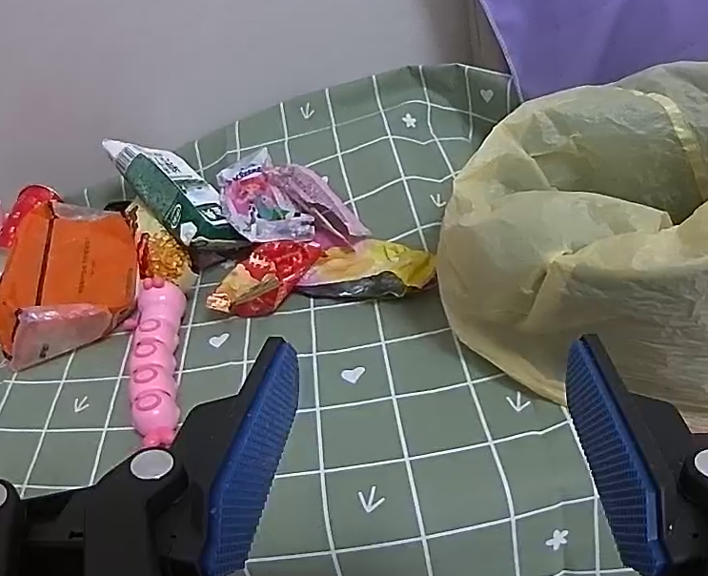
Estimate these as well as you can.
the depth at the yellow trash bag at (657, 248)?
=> 24.7cm
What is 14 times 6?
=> 14 times 6 is 84.
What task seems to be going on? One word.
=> Cleanup
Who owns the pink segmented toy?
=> Can't tell from the photo.
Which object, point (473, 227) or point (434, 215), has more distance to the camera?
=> Point (434, 215)
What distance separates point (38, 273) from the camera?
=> 43.7cm
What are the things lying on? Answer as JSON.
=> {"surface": "cloth", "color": "green", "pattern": "white grid"}
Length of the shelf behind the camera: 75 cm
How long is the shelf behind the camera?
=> The shelf behind the camera is 75 cm long.
